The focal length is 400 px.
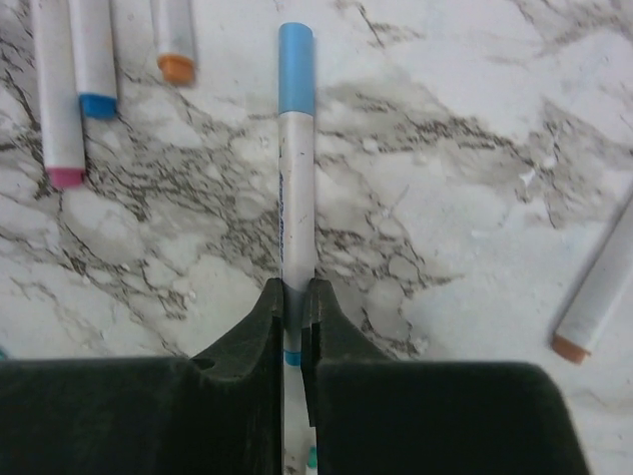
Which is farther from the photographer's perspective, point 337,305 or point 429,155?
point 429,155

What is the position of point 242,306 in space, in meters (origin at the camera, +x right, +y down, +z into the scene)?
(-0.029, 0.027, 0.156)

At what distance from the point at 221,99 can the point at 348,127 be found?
0.049m

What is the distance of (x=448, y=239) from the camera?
0.491ft

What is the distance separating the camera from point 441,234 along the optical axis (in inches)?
5.89

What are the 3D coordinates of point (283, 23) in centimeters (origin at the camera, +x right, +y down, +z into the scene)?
(-1.2, -7.8, 14.4)

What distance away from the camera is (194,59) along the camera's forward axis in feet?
0.482

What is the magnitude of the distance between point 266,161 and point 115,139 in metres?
0.059

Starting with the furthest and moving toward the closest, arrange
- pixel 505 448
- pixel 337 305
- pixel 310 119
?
pixel 310 119 > pixel 337 305 > pixel 505 448

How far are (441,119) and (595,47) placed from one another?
0.060 m

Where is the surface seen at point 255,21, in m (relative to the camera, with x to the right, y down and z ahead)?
(-0.022, -0.080, 0.145)

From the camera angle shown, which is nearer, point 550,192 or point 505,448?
point 505,448

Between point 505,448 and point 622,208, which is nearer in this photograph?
point 505,448

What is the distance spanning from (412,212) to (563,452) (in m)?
0.123

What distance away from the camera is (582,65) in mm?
141

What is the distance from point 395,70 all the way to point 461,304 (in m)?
0.091

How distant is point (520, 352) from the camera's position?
15.3 cm

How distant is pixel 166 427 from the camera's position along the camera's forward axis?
1.21 inches

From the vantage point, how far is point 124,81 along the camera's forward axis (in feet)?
0.489

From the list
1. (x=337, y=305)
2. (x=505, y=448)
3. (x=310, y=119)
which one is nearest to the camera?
(x=505, y=448)

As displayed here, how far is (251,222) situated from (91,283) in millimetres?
70

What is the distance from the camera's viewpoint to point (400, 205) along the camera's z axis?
14.9cm

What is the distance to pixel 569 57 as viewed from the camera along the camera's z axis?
14.1 centimetres
